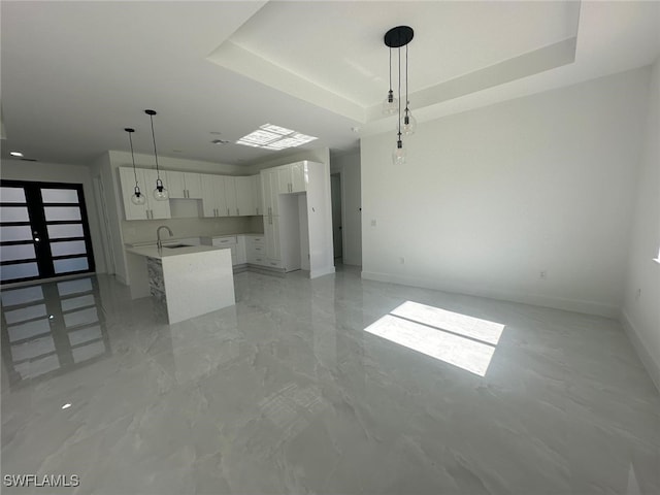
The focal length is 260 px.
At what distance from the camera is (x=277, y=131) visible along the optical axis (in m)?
4.30

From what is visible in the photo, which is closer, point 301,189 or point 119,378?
point 119,378

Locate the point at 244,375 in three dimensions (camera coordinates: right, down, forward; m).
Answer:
(-0.72, 1.09, 2.20)

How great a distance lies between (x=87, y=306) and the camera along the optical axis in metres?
4.02

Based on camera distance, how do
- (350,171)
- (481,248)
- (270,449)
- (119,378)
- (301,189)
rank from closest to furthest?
(270,449), (119,378), (481,248), (301,189), (350,171)

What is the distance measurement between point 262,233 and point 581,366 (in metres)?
6.28

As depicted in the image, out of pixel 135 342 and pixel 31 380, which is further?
pixel 135 342

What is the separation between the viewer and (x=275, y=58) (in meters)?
2.67

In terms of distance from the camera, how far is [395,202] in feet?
15.1

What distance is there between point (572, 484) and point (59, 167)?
9182mm

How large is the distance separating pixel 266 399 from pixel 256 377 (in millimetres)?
293

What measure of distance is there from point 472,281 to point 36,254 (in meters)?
8.83

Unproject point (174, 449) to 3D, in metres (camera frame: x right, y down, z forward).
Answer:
(-0.92, 1.19, 1.52)

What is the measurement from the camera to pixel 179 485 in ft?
4.31

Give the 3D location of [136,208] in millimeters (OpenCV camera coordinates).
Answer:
(-3881, -776, 5172)

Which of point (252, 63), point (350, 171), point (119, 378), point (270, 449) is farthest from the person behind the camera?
point (350, 171)

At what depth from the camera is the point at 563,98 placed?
3.03 m

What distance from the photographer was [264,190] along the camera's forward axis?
19.6ft

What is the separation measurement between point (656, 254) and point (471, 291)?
6.50 feet

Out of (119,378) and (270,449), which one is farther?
(119,378)

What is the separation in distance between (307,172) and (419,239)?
251cm

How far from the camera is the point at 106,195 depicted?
562cm

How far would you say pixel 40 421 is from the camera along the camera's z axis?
1.76 m
